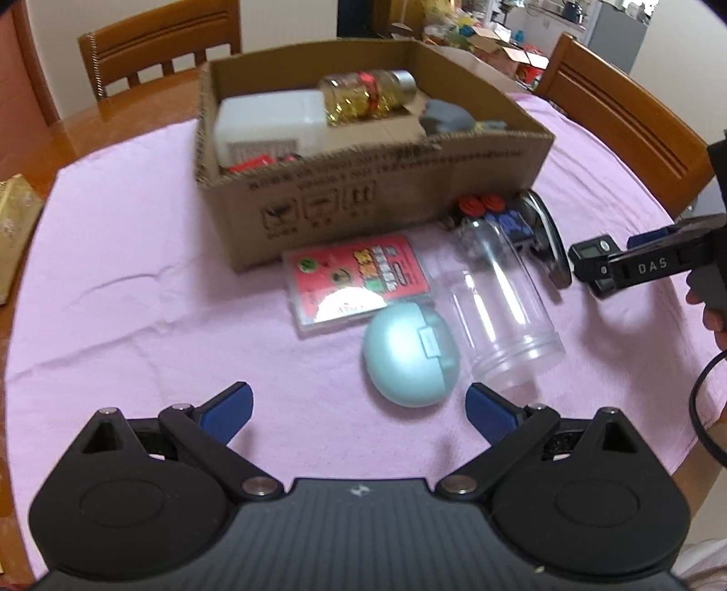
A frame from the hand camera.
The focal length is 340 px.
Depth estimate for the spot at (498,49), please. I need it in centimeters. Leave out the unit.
216.5
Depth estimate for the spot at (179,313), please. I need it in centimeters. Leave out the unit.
19.5
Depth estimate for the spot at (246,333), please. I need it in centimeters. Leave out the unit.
19.2
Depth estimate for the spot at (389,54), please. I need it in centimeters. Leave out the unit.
33.1
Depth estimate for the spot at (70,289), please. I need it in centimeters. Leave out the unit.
19.5
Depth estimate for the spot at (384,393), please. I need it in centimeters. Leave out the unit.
17.0
